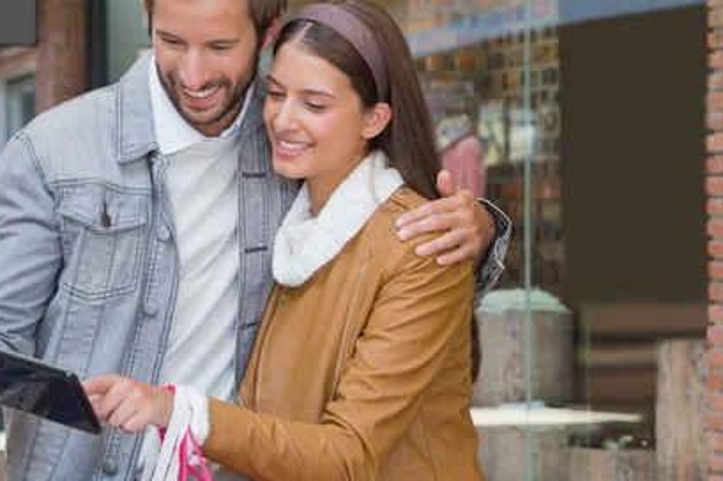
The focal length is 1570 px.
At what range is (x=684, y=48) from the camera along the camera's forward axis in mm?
5285

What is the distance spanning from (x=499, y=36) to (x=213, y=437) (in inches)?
186

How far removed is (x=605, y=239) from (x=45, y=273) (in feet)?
12.9

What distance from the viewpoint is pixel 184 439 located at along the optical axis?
6.16 ft

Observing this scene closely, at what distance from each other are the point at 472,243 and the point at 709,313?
3.10 meters

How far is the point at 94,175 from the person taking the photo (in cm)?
222

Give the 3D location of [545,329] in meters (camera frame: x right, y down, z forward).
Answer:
(0.73, 0.35, 6.20)

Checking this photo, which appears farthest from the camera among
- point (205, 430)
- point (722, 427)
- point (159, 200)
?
point (722, 427)

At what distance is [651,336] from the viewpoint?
558 cm

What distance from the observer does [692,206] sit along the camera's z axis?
527cm

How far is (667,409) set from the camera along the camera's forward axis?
5.47m

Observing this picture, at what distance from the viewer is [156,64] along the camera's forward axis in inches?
91.1

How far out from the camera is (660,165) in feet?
18.0

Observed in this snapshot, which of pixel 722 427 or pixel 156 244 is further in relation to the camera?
pixel 722 427

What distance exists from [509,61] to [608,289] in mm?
1071

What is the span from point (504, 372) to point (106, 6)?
7.37 meters

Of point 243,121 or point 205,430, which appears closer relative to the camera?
point 205,430

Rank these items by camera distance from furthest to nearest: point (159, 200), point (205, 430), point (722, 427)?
point (722, 427), point (159, 200), point (205, 430)

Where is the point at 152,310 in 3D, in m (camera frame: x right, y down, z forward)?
(-0.29, 0.10, 2.19)

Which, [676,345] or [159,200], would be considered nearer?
[159,200]

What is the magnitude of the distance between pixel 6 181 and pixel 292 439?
595 mm

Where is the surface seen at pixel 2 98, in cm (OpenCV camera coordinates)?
(-349, -138, 1530)

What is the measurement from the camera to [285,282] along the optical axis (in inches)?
83.9
